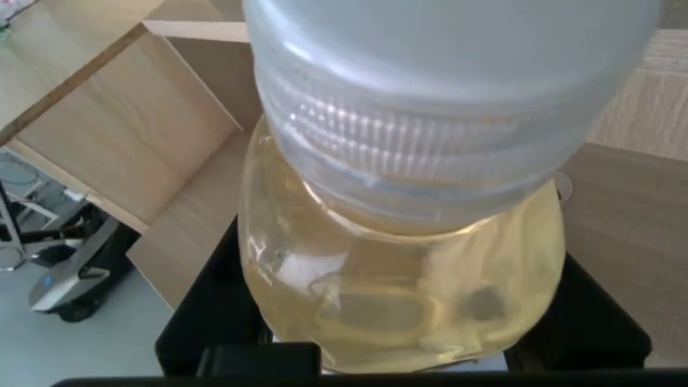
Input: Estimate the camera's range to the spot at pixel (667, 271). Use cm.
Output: 32.5 cm.
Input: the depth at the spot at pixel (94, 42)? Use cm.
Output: 62.4 cm.
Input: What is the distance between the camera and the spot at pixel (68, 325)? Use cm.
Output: 156.6 cm.
